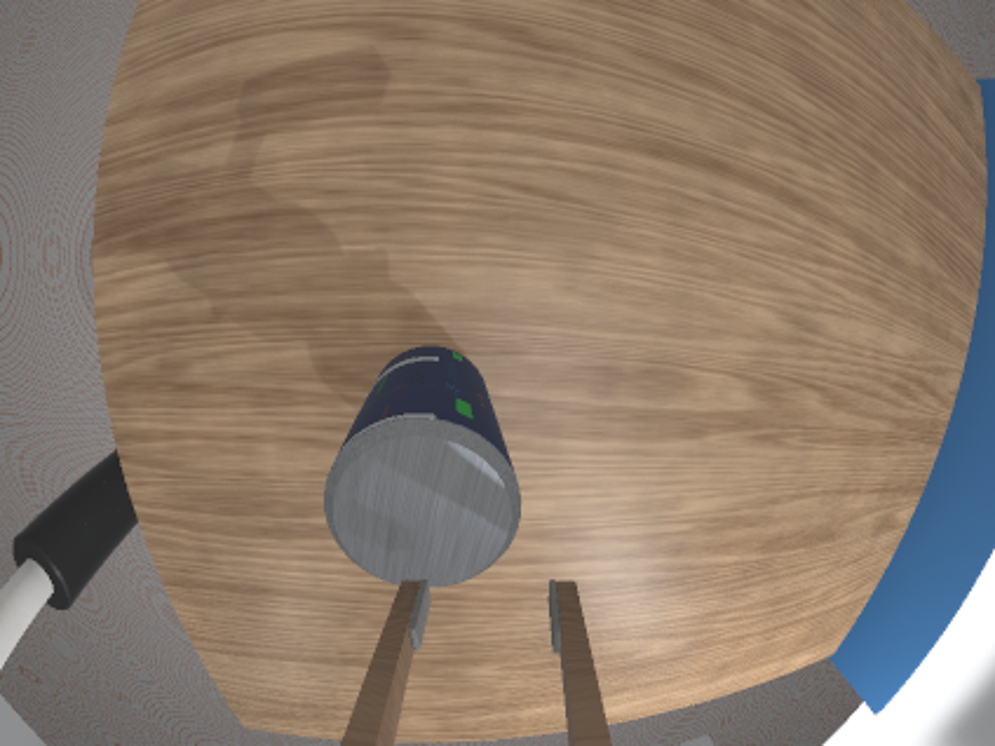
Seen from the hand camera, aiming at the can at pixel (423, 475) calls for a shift up.
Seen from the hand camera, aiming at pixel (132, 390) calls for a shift up.
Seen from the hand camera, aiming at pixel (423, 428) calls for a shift up.
